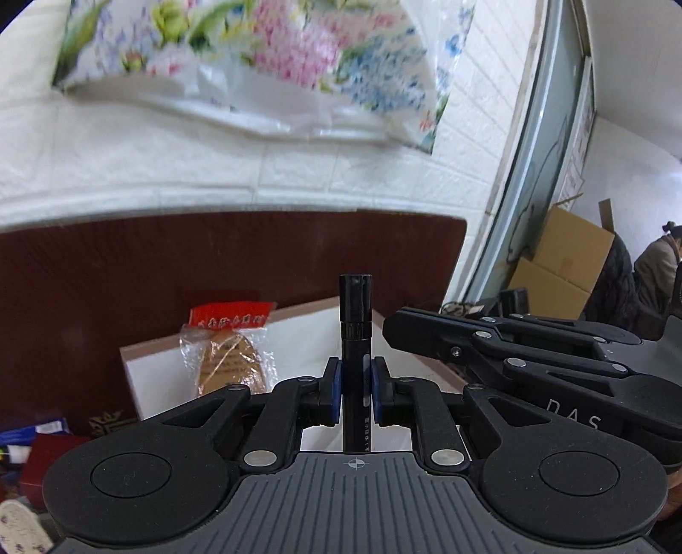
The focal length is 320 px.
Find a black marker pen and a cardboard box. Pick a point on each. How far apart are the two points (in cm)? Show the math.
Black marker pen: at (355, 324), depth ≈ 12.6 cm
Cardboard box: at (158, 367), depth ≈ 25.4 cm
Offset in the image plane ≈ 19.4 cm
Depth offset = 25.4 - 12.6 = 12.8 cm
Total distance = √(offset in the image plane² + depth offset²) = √(19.4² + 12.8²) = 23.2 cm
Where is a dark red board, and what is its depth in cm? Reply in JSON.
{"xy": [85, 290], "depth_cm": 19.0}
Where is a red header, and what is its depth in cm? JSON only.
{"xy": [231, 315], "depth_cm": 29.7}
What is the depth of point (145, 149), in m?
0.199
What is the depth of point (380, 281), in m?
0.492
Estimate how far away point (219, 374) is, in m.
0.278
